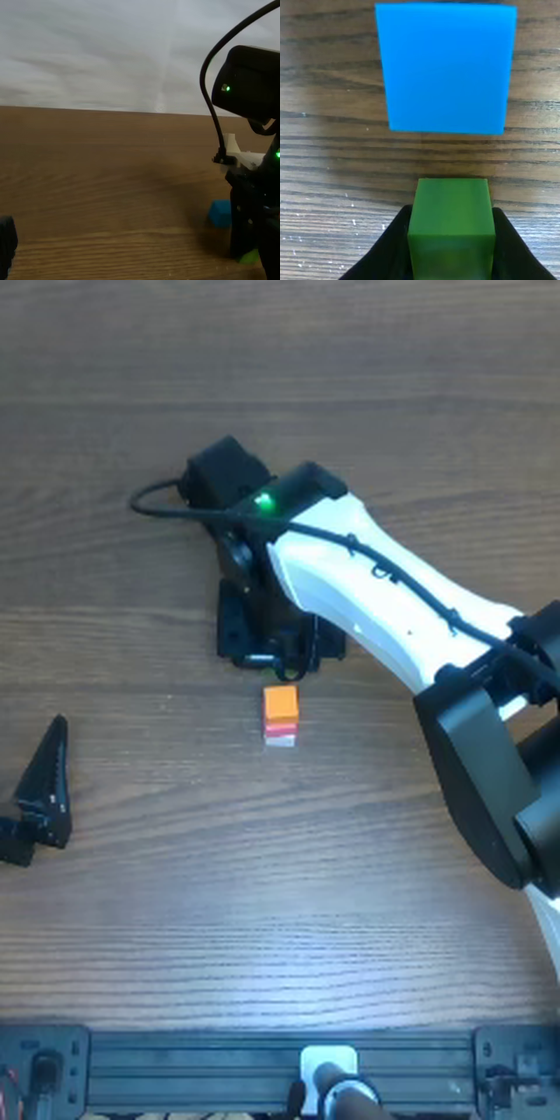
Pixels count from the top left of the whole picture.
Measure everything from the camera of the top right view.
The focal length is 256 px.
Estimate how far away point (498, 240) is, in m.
0.072
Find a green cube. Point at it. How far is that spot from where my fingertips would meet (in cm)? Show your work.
Where the fingertips would meet: at (456, 221), depth: about 9.9 cm
Green cube: at (449, 211), depth: about 8.1 cm
Ahead = object depth - fingertip depth = 8.1 - 9.9 = -1.8 cm
Right of the fingertips: about -0.2 cm
Down from the fingertips: about -0.8 cm
Total distance = sqrt(ahead^2 + right^2 + down^2) = sqrt((-1.8)^2 + (-0.2)^2 + (-0.8)^2) = 2.0 cm
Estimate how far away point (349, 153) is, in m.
0.095
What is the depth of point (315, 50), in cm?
8.0
